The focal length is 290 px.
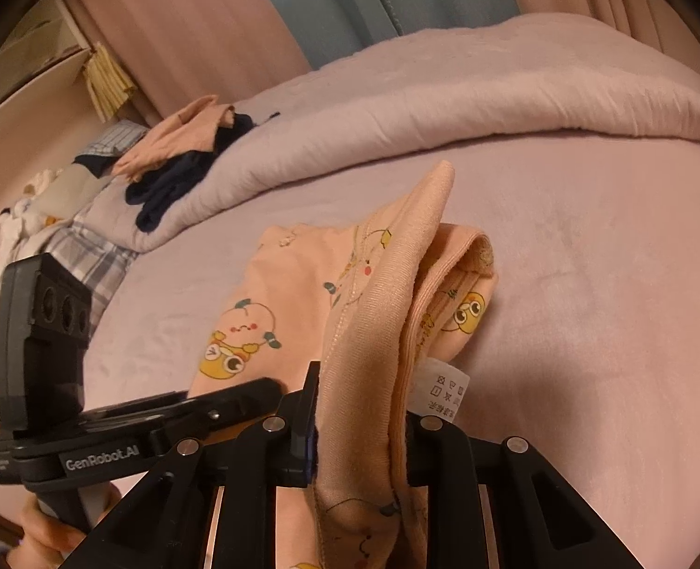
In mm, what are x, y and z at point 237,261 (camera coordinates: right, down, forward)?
(-130, -27, 311)

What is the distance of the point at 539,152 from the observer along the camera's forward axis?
8.38 inches

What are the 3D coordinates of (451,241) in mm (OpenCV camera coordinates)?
(39, -16, 104)

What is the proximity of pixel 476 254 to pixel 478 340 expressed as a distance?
50mm

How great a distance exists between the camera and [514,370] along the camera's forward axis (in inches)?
4.75

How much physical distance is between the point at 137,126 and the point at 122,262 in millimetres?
703

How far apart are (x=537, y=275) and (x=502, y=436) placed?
3.78 inches

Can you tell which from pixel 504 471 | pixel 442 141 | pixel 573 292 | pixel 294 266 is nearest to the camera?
pixel 504 471

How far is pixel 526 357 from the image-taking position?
121 mm

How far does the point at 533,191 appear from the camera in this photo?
18.8cm

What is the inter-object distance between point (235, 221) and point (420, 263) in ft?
1.167

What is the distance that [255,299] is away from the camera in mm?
182

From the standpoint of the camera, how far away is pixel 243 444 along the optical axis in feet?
0.220

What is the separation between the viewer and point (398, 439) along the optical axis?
0.075 m

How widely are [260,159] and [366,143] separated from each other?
157mm

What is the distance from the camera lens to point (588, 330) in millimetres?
111

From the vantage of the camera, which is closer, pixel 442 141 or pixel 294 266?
pixel 294 266

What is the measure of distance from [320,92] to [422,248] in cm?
56.2

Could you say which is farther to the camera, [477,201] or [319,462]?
[477,201]

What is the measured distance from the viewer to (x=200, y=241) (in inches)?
16.25

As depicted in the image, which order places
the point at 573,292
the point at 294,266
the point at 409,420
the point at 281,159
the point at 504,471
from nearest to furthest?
the point at 504,471
the point at 409,420
the point at 573,292
the point at 294,266
the point at 281,159

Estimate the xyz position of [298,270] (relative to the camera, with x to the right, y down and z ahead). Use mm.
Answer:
(-35, -9, 190)
